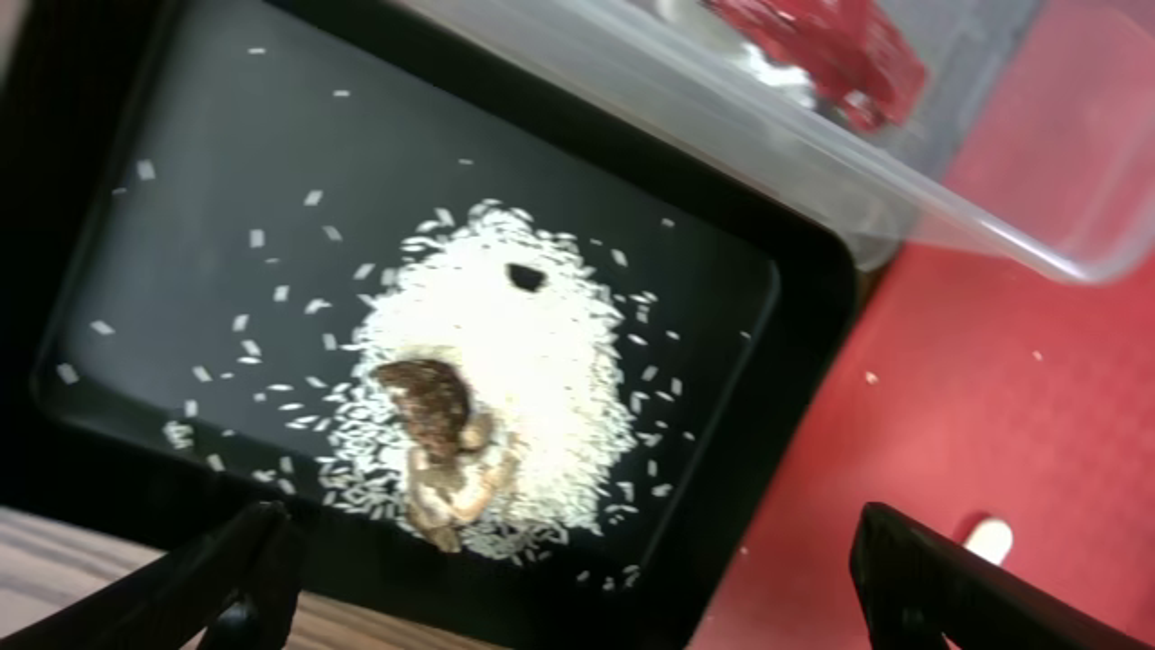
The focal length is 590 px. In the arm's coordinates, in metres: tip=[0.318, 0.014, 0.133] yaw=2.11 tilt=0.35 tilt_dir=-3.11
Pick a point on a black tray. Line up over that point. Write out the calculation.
Black tray: at (110, 481)
Spot straight below the gripper: (515, 361)
Error right in the picture ≈ -0.142 m
Error up in the picture ≈ -0.037 m
Picture right, in the arm's axes = (cos(yaw), sin(yaw)) = (cos(2.11), sin(2.11)) = (-0.513, 0.858)
Picture up, in the arm's axes = (-sin(yaw), cos(yaw)) = (-0.858, -0.513)
Move = error right × picture right + error up × picture up = -0.142 × (-0.513, 0.858) + (-0.037) × (-0.858, -0.513) = (0.105, -0.103) m
Goal = tip + move = (0.318, 0.014) + (0.105, -0.103) = (0.423, -0.089) m
Distance to move = √(0.105² + (-0.103)²) = 0.147 m
Lined up already (within 0.02 m)? 0.147 ≥ 0.02, so no
